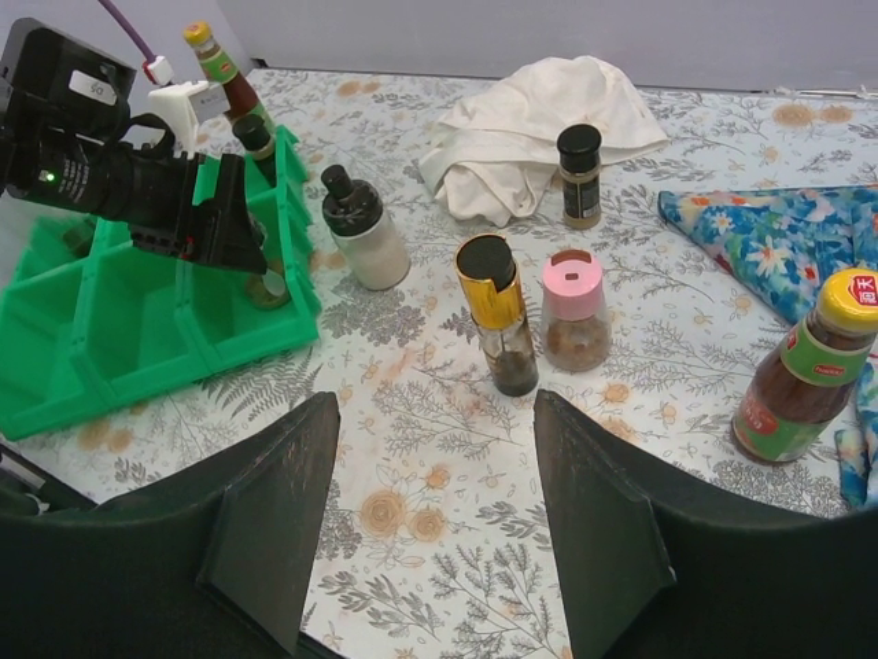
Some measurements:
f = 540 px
what depth is the pink-capped jar at
Answer in a sentence. The camera is separated from the pink-capped jar by 0.441 meters.
Give your best guess for how wide the pink-capped jar is. Answer in a sentence. From the image, the width of the pink-capped jar is estimated at 0.051 meters.
Depth estimate for the green tray, please. Answer in a sentence. The camera depth at the green tray is 0.601 meters.
